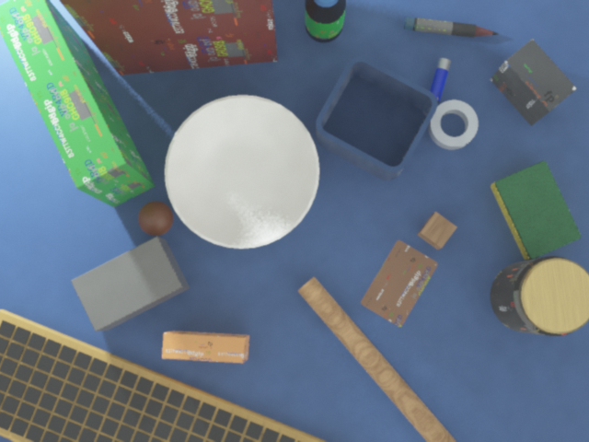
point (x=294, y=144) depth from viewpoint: 97.6 cm
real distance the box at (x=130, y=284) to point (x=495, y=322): 41.2 cm
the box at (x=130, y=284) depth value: 92.6 cm
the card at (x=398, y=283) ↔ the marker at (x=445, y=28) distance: 30.0 cm
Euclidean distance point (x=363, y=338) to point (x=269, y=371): 11.4 cm
